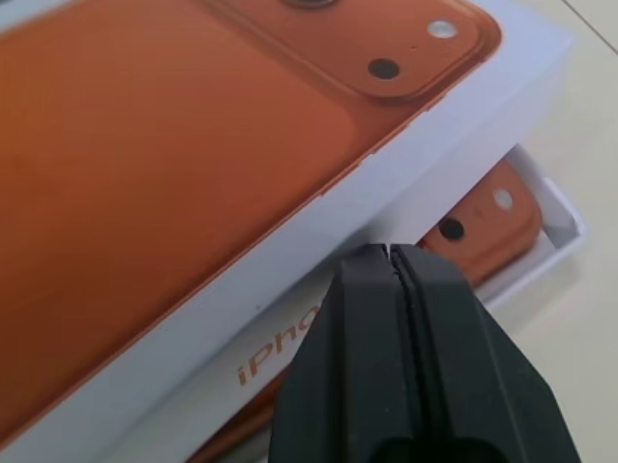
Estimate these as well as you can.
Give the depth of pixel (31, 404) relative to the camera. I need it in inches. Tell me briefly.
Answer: It's 3.1 inches away.
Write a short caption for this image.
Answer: A dark gripper at a partly opened white phone box with an orange phone inside.
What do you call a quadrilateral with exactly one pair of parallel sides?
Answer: A trapezoid (or trapezium)
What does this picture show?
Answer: A dark gripper reaches toward an open phone box, with an orange phone in the white tray and an orange phone pictured on the lid.
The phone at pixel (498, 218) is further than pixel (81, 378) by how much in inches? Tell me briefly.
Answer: Around 2.7 inches, I think.
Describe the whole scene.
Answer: A white box lid with a picture of an orange phone on top sits at an angle over a white tray, where part of an orange phone can be seen. A dark gripper comes in from the bottom of the view, next to the side of the lid with orange lettering. Everything rests on a pale, cream-coloured surface.
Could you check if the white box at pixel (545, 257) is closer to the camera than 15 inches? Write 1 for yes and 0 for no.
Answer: 1
